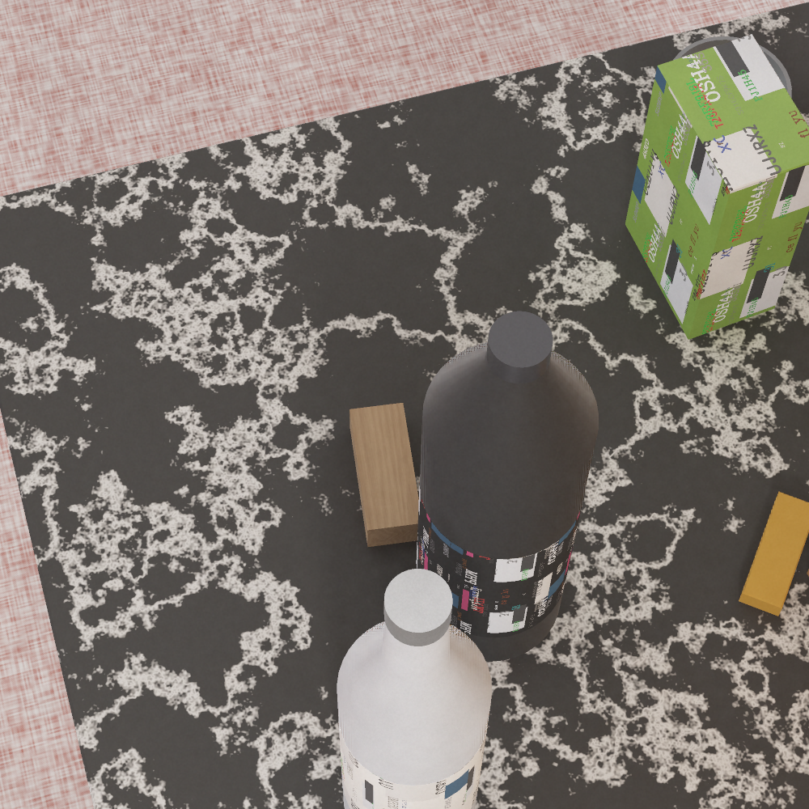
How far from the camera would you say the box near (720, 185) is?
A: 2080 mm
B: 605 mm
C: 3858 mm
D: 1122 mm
D
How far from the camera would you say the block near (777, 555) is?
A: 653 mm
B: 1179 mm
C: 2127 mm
B
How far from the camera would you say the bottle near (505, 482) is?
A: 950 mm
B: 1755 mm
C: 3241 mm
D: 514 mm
A
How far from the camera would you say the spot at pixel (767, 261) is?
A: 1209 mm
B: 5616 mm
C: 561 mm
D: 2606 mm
A
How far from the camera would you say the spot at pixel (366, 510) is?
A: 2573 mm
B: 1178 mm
B
